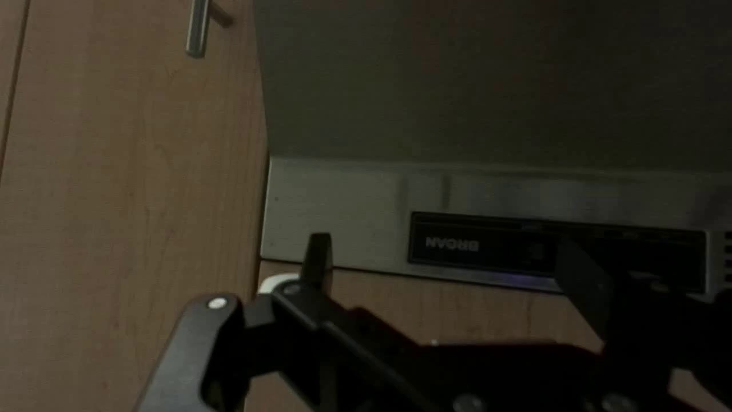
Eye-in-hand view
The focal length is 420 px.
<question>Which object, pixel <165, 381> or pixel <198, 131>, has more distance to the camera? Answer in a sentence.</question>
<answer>That would be pixel <198, 131>.</answer>
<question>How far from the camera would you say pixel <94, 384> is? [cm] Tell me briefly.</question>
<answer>30.0 cm, roughly.</answer>
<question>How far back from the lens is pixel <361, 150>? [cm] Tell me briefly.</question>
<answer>Close to 25.2 cm.</answer>
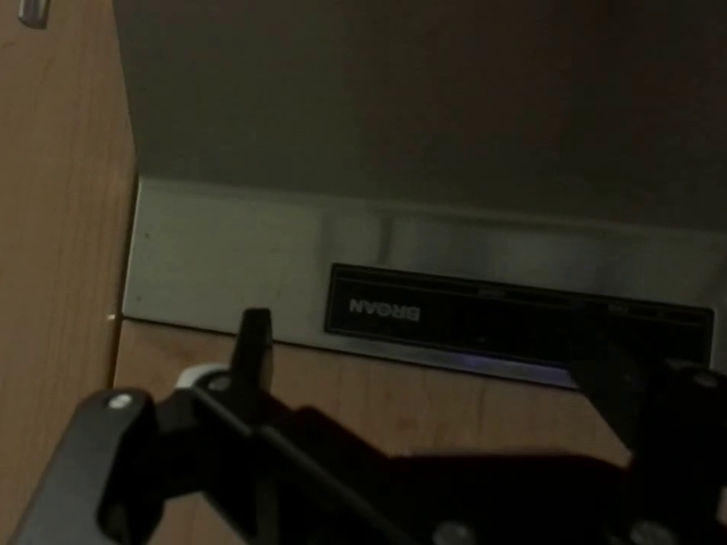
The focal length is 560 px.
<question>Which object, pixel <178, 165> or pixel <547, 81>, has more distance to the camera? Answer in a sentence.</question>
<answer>That would be pixel <178, 165>.</answer>
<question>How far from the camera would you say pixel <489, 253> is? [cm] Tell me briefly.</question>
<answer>23.1 cm, roughly.</answer>
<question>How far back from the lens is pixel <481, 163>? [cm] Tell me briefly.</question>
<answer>Close to 20.8 cm.</answer>
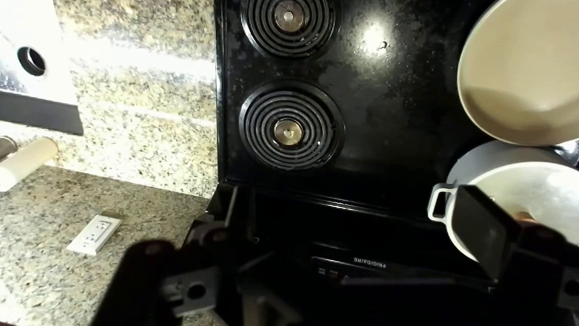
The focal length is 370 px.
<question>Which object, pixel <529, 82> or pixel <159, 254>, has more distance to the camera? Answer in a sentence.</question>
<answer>That would be pixel <529, 82>.</answer>
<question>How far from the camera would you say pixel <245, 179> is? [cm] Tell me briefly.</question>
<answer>89.4 cm, roughly.</answer>
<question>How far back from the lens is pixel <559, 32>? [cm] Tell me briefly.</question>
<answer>Close to 62.4 cm.</answer>
